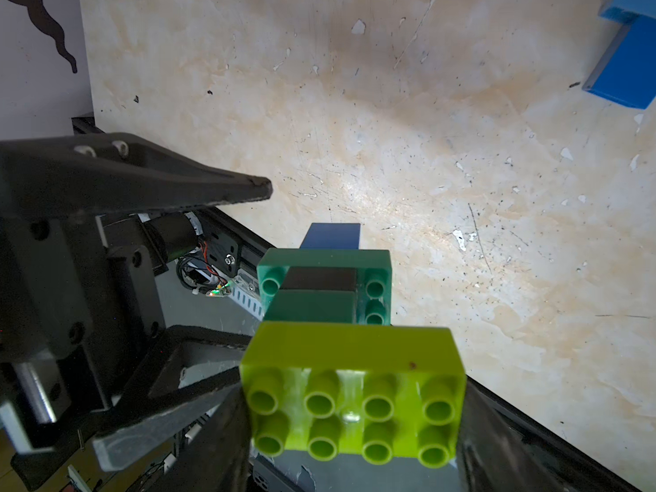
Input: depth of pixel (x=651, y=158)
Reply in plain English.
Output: Pixel (x=651, y=158) is at a depth of 19.1 centimeters.
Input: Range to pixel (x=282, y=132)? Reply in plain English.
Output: The depth of pixel (x=282, y=132) is 34.1 centimeters.
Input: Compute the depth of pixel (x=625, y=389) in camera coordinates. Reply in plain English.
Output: The estimated depth of pixel (x=625, y=389) from the camera is 25.4 centimeters.
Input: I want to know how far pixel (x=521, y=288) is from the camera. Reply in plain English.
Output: The image puts pixel (x=521, y=288) at a depth of 26.8 centimeters.
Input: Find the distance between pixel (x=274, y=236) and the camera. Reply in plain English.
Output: From the lens, pixel (x=274, y=236) is about 41.0 centimeters away.
